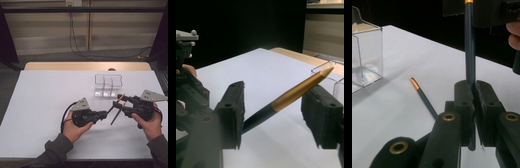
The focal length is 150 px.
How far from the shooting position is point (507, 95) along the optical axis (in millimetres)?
289

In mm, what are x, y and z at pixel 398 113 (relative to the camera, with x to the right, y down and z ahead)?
(-50, 40, 217)

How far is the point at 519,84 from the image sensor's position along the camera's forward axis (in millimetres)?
332

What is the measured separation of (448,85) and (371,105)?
132 millimetres

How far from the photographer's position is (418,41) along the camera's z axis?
1.475 feet

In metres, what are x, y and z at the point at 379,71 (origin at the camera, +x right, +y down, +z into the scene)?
(-0.091, -0.021, 0.264)

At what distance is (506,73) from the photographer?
0.369 meters

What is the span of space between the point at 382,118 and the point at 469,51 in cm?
15.5

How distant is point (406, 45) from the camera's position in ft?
1.347

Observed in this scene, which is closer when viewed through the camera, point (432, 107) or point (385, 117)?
point (385, 117)

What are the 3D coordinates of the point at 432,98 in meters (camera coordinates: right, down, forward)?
(-0.004, 0.023, 0.252)

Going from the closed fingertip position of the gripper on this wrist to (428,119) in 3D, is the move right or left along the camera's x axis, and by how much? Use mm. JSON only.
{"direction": "left", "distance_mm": 35}

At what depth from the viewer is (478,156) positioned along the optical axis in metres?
0.176

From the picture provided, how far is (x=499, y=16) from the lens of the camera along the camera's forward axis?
0.321 feet

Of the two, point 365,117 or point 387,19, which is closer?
point 365,117

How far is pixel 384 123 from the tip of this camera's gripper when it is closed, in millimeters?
132

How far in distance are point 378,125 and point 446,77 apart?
16.0 centimetres

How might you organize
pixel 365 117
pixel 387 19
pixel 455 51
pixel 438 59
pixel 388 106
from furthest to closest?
1. pixel 387 19
2. pixel 455 51
3. pixel 438 59
4. pixel 388 106
5. pixel 365 117

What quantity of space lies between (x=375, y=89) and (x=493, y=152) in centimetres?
19.4

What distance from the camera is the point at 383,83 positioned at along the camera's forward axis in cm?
26.6

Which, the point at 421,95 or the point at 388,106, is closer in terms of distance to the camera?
the point at 388,106

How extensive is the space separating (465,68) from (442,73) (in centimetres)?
6.5

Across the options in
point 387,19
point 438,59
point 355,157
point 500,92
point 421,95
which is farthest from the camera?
point 387,19

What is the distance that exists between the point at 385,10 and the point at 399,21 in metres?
0.151

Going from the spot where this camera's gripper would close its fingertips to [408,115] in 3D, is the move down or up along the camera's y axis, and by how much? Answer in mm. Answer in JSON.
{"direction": "down", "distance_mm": 35}

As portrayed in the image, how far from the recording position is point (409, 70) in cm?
31.3

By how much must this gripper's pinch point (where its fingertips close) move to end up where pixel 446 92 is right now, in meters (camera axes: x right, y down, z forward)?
(-0.005, 0.007, 0.161)
